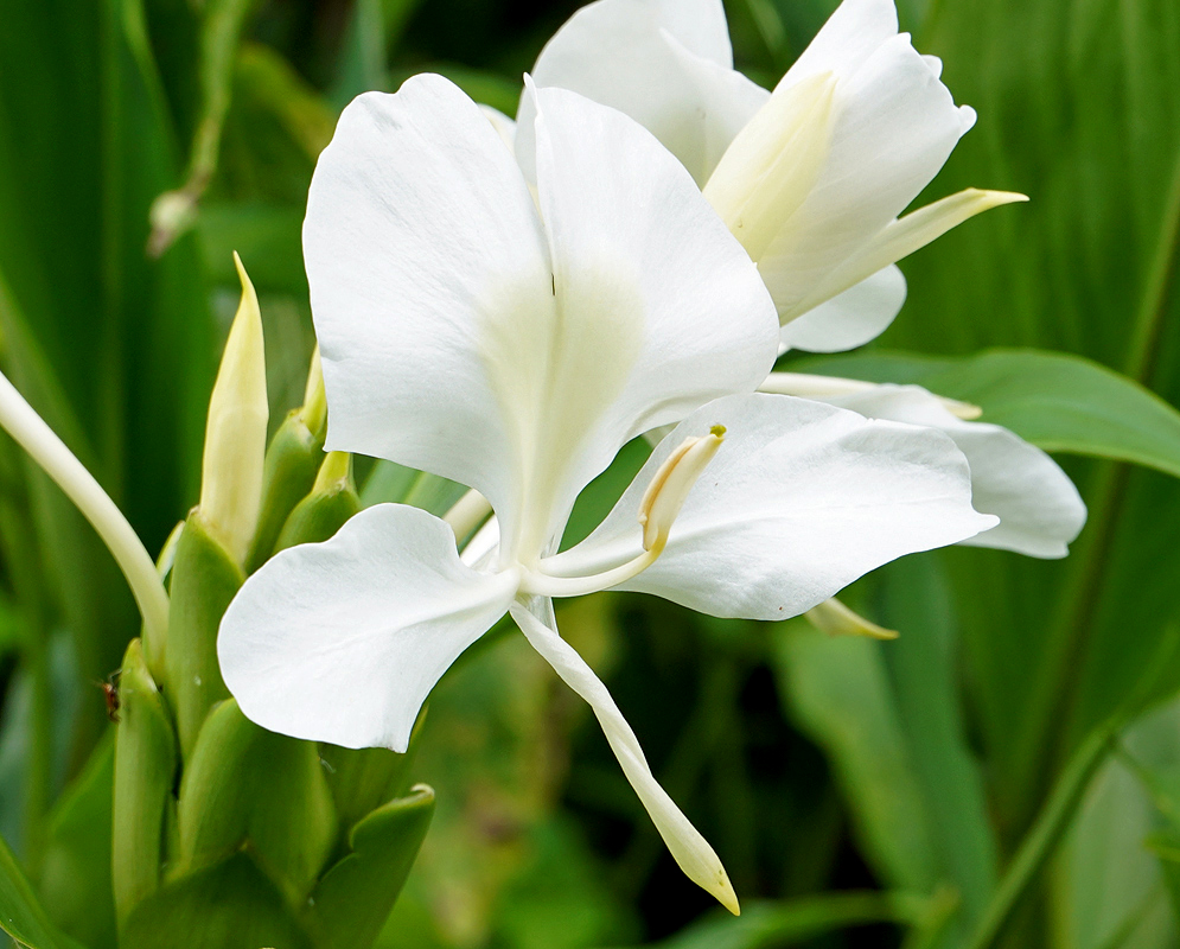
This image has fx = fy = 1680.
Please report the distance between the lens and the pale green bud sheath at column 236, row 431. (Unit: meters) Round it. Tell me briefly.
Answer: Around 0.21 m.
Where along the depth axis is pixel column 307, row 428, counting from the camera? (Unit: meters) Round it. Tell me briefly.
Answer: It's 0.21 m away.
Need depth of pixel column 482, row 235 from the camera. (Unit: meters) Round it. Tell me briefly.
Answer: It's about 0.19 m away.
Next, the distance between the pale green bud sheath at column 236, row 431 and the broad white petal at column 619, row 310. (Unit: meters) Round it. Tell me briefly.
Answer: ~0.05 m
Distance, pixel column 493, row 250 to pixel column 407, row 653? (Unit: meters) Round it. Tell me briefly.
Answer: Around 0.05 m, point to point.
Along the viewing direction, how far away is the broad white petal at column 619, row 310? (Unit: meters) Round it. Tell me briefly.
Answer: It's about 0.20 m away.
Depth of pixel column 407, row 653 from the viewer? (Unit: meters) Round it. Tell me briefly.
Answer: Close to 0.19 m.
